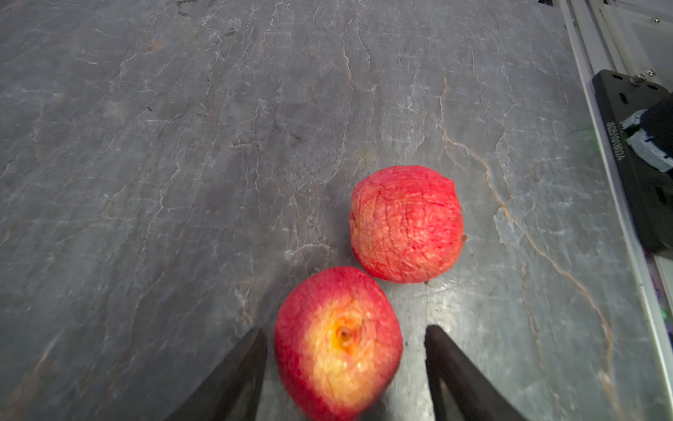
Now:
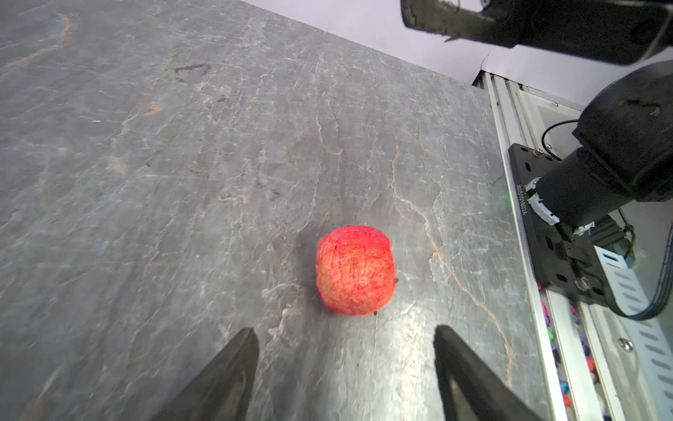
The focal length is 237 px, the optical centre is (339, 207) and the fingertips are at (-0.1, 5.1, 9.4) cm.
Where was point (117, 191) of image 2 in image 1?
[116, 139]
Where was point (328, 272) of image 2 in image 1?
[370, 226]
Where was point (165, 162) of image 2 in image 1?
[168, 105]
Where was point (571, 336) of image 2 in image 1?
out of view
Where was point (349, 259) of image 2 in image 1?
[399, 207]
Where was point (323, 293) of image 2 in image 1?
[362, 255]
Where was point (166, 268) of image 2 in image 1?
[172, 225]
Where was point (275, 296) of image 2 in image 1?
[301, 258]
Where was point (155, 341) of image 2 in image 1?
[162, 308]
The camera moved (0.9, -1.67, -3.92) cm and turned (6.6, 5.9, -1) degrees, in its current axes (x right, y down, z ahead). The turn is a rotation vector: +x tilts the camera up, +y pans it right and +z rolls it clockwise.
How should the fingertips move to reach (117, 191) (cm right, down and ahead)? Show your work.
Match in image 1: (116, 139)
Lens distortion: small
Corrected for the turn = (116, 139) rotated by (-6.6, -5.9, 1) degrees = (74, 158)
Shift in x = 74 - 117 = -43 px
Pixels from centre = 74 - 339 = -265 px
Depth = (focal length * move right - pixels from centre * move ahead) / shift = (237 * 0.9 - (-265) * (-3.92)) / (-43) = (213.3 - 1038.8) / (-43) = -825.5 / (-43) = 19.2 cm
Right of the camera ~ -18.1 cm
Down from the camera ~ -1.2 cm
Offset = (right, down, depth) - fingertips = (-18.1, -1.2, 19.2) - (-0.1, 5.1, 9.4) = (-18.0, -6.3, 9.8) cm
If I closed now, would that point be between the fingertips? no
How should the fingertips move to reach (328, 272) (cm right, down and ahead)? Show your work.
Match in image 1: (370, 226)
Lens distortion: small, but non-square pixels can throw off triangulation
Estimated depth ~ 14.1 cm
Right of the camera ~ -0.6 cm
Down from the camera ~ 3.6 cm
Offset = (right, down, depth) - fingertips = (-0.6, 3.6, 14.1) - (-0.1, 5.1, 9.4) = (-0.5, -1.5, 4.7) cm
If I closed now, would that point be between the fingertips? no
